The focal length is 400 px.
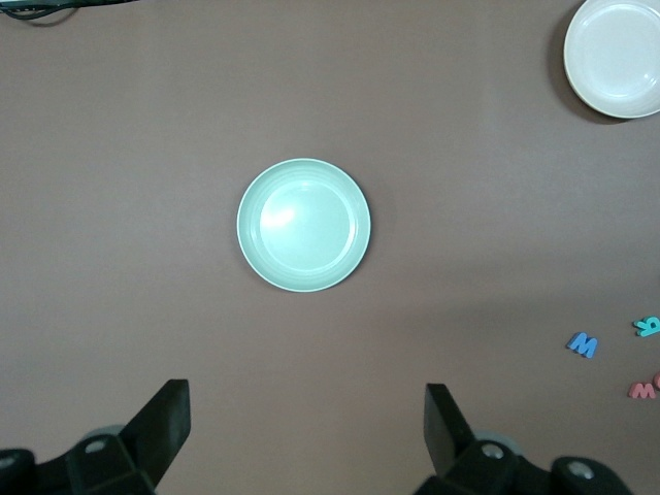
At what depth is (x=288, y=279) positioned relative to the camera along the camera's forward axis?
2.015 feet

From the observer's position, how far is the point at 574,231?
625mm

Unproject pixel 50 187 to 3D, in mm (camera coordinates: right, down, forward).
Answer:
(-445, -102, 622)

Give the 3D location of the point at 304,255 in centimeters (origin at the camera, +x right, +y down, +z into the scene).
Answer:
(-4.4, 0.5, 62.2)

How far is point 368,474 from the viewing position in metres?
0.643

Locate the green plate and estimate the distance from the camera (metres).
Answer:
(303, 224), 0.621 metres

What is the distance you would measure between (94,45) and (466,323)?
724 mm

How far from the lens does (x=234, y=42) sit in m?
0.612

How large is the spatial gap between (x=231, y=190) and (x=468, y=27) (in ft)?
1.459

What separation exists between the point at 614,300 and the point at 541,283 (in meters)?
0.120

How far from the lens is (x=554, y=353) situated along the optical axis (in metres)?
0.633

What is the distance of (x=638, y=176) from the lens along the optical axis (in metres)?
0.621

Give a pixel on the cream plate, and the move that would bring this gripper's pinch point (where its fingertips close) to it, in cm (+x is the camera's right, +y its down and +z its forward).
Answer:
(617, 57), offset (44.6, -36.1, 44.4)

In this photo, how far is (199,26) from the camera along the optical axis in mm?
611

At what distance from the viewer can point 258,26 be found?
24.06 inches

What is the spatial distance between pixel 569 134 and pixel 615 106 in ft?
0.244
